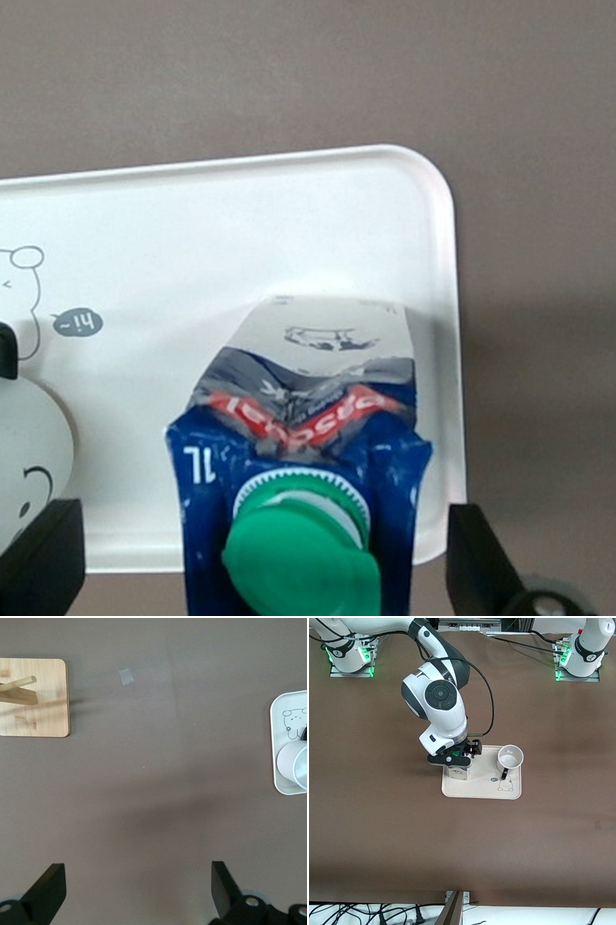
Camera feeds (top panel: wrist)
* **the green cap @ 290,557 distance to camera:** 5.1 inches
